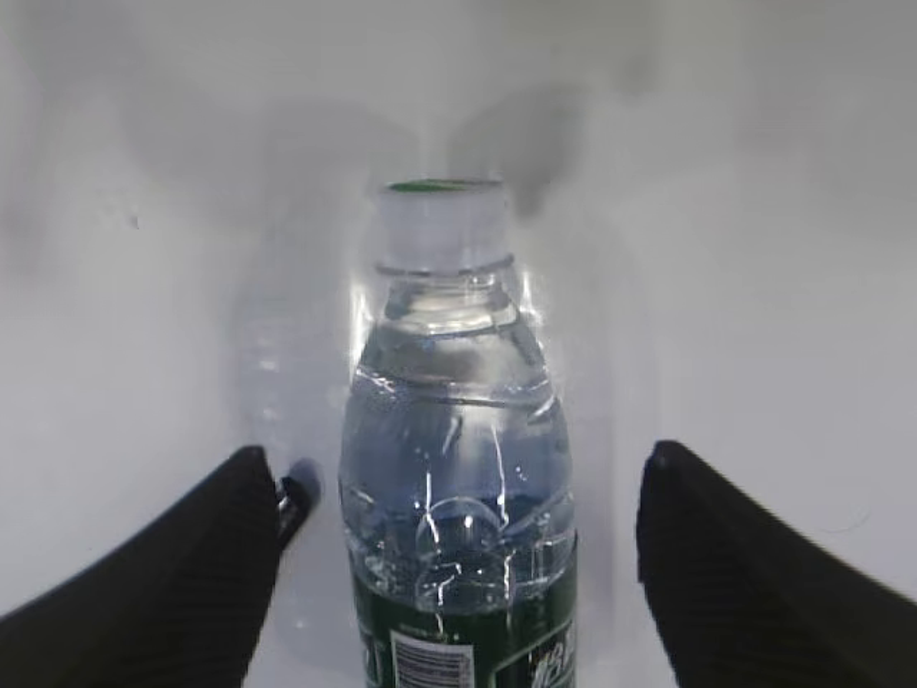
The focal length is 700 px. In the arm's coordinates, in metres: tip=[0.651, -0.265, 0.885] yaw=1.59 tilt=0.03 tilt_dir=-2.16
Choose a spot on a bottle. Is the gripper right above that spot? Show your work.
Bottle: pixel (456, 500)
Spot straight below the gripper: (454, 363)
Error right in the picture ≈ 0.000 m
Error up in the picture ≈ -0.029 m
Picture right, in the arm's axes = (cos(yaw), sin(yaw)) = (cos(1.59), sin(1.59)) = (-0.019, 1.000)
Picture up, in the arm's axes = (-sin(yaw), cos(yaw)) = (-1.000, -0.019)
Move = error right × picture right + error up × picture up = 0.000 × (-0.019, 1.000) + (-0.029) × (-1.000, -0.019) = (0.029, 0.001) m
New position = tip + move = (0.651, -0.265) + (0.029, 0.001) = (0.680, -0.264) m
Length of the move = √(0.029² + 0.001²) = 0.029 m
Lined up (within 0.02 m)? 0.029 ≥ 0.02, so no
